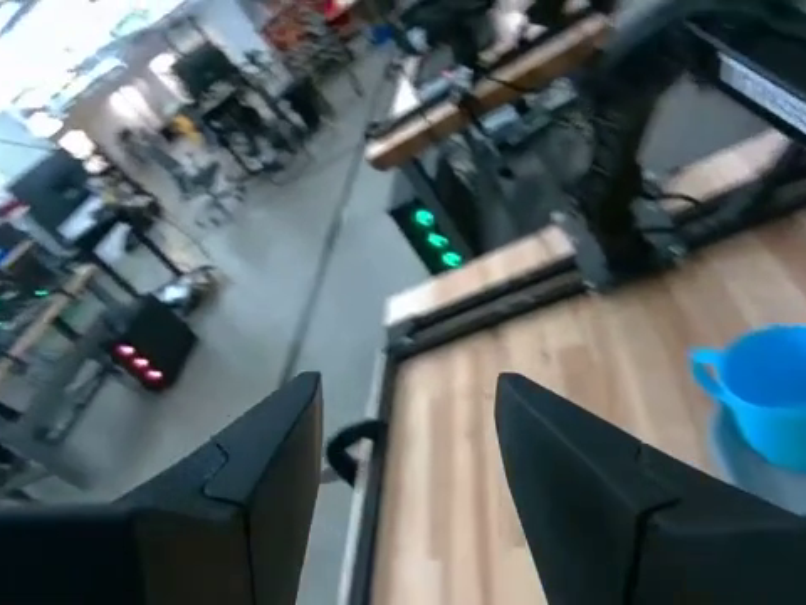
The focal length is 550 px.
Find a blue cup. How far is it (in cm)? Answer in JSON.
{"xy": [785, 380], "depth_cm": 43.8}
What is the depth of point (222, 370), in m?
3.358
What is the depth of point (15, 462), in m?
3.378
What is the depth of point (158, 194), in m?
5.469
